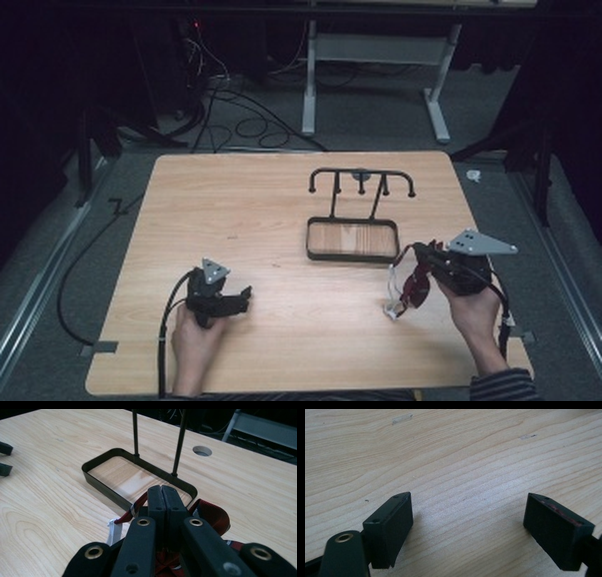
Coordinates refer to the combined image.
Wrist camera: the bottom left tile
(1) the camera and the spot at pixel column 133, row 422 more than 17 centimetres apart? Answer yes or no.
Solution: Yes.
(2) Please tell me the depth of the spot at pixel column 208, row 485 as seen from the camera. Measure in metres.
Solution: 0.303 metres.
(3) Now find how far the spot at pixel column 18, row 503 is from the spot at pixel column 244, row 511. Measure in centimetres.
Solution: 38.5 centimetres.
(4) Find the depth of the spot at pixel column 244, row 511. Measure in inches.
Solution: 10.3 inches.
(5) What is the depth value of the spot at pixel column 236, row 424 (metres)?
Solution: 1.390 metres.
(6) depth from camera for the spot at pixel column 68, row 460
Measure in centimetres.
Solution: 34.0 centimetres.
